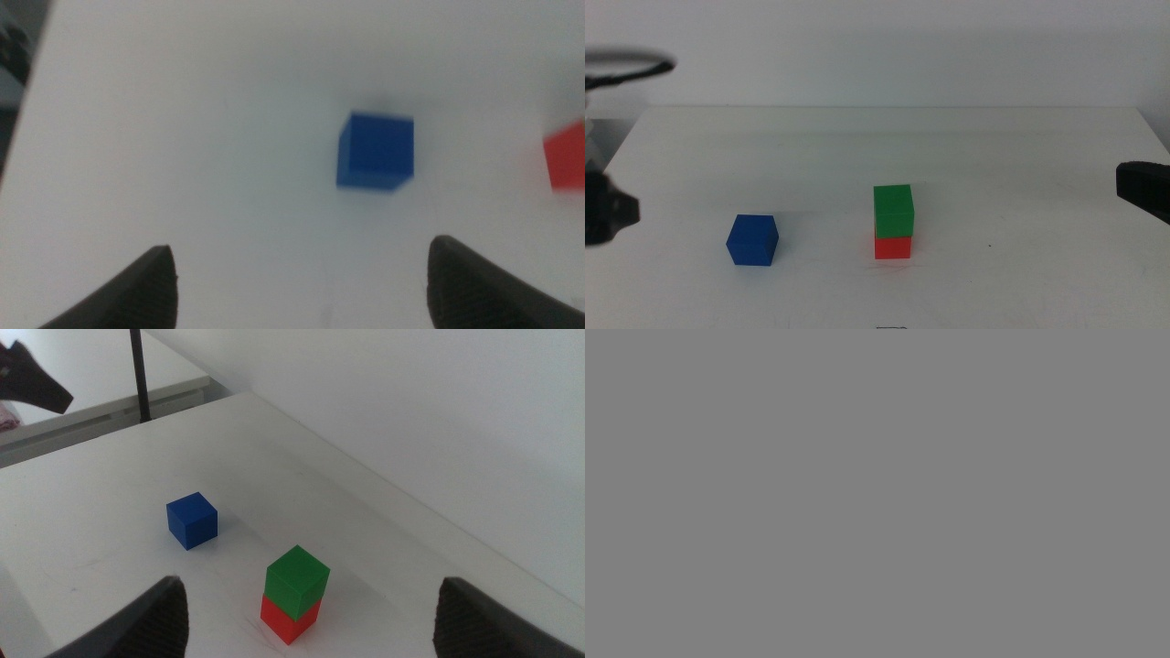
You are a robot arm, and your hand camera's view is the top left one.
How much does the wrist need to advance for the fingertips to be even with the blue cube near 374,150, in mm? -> 191 mm
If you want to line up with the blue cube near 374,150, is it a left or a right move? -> Right
